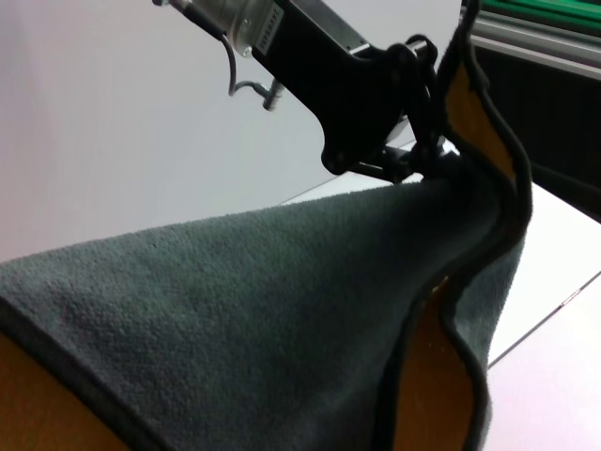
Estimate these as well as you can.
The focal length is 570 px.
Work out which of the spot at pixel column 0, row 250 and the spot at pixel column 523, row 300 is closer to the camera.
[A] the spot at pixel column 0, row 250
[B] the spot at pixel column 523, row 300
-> [A]
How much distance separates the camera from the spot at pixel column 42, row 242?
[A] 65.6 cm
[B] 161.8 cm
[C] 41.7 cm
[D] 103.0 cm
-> [A]
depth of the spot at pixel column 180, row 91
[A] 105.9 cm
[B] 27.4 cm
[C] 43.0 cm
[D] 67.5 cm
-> [D]
